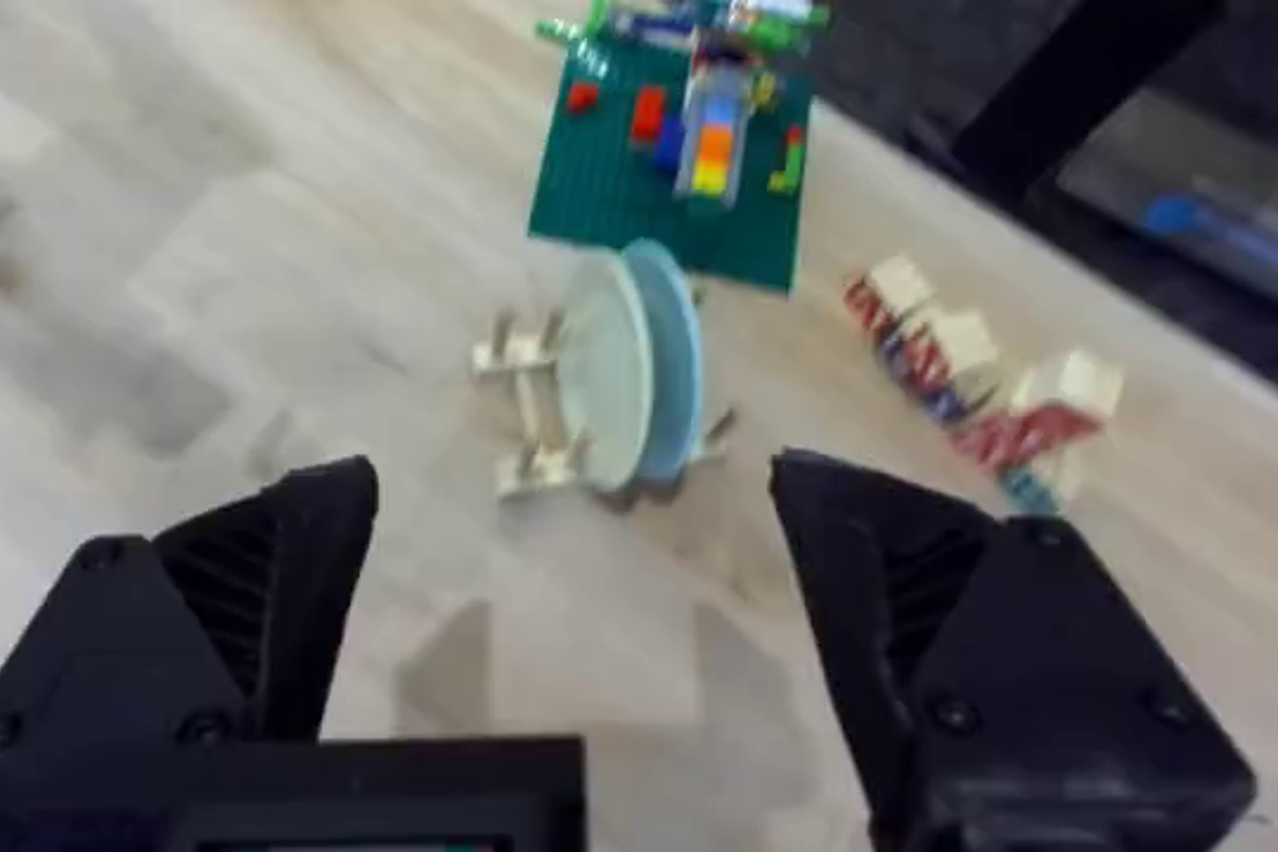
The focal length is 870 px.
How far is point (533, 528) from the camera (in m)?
0.449
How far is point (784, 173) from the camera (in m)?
0.528
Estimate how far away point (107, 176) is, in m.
0.479
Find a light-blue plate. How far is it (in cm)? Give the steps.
Position in the image: (649, 261)
Endpoints: (659, 246), (674, 479)
Size in the image = √((674 − 659)² + (479 − 246)²) = 233 px
Real size ≈ 10.5 cm
Distance = focal length × real size ÷ size in the image = 870 × 10.5 ÷ 233 = 39.2 cm
